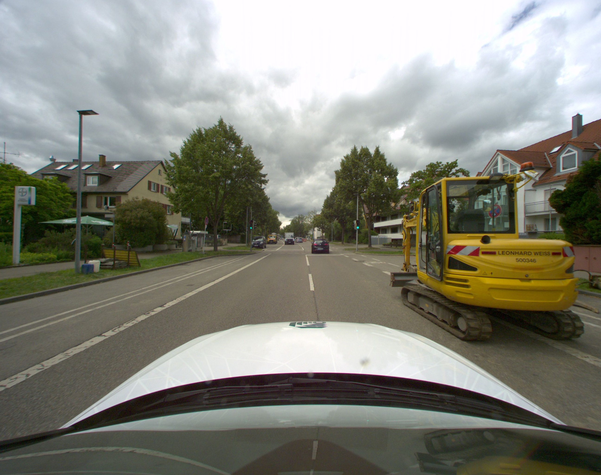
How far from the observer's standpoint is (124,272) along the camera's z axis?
915 cm

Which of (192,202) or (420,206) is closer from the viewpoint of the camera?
(420,206)

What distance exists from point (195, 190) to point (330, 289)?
568 inches

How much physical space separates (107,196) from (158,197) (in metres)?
5.46

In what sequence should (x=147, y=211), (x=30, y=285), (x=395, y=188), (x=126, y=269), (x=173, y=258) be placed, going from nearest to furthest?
(x=30, y=285)
(x=126, y=269)
(x=173, y=258)
(x=147, y=211)
(x=395, y=188)

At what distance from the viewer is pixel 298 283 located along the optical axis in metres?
7.61

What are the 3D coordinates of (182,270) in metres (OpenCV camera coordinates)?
(-5.88, 1.62, 10.78)

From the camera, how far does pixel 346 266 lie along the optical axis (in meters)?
11.8

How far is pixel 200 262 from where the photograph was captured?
46.1 ft

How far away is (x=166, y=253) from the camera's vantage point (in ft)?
59.4

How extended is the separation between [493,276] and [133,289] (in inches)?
343

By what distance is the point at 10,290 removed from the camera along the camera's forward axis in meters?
6.13

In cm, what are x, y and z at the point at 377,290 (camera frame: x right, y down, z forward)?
(210, 155, 652)

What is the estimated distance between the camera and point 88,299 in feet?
18.4

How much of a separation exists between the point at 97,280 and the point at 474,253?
10.7 meters

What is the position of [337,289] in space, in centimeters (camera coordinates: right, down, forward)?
(98, 157, 664)

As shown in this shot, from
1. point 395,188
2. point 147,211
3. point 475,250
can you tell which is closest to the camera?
point 475,250

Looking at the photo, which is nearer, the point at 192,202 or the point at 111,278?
the point at 111,278

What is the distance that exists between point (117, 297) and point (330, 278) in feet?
21.0

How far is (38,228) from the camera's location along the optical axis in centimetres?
2085

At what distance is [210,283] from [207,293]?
4.83 feet

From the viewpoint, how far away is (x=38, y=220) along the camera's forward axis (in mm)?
20466

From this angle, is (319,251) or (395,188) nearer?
(319,251)
